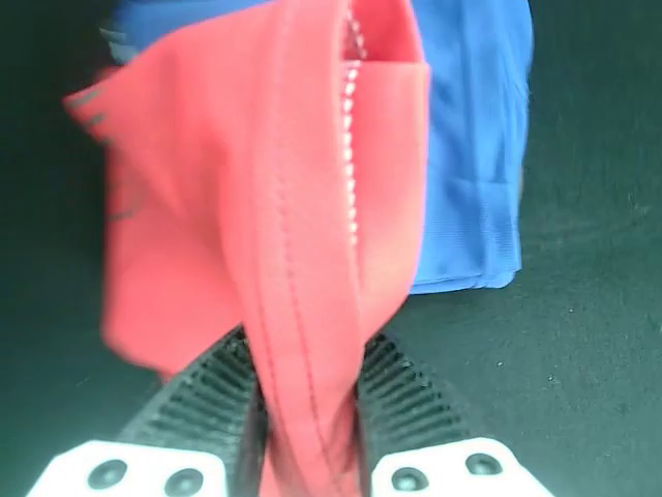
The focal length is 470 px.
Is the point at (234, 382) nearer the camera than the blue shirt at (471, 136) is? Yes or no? yes
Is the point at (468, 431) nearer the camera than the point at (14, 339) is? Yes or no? yes
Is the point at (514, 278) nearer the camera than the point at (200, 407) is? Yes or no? no
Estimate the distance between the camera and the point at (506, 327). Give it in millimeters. 267 mm
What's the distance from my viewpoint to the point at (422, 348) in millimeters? 265 mm
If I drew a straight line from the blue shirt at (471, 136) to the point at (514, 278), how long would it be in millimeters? 93 mm
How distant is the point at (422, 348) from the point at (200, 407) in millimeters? 190 mm
